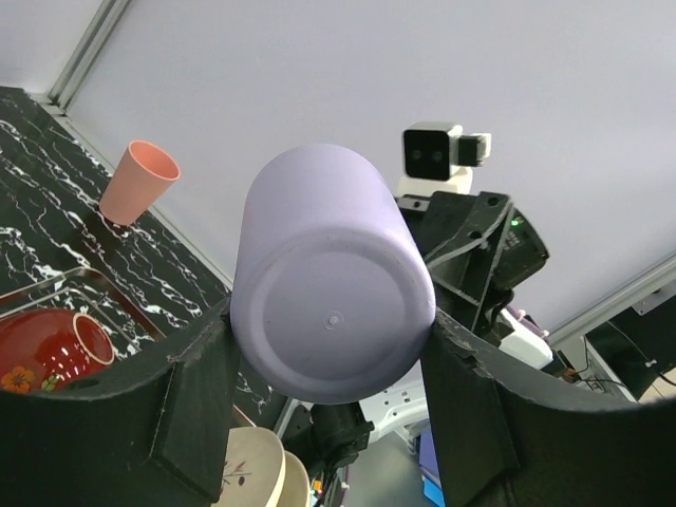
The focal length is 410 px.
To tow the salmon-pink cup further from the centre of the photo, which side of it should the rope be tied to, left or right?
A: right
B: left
B: left

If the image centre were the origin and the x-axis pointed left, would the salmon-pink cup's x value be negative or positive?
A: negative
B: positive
B: positive

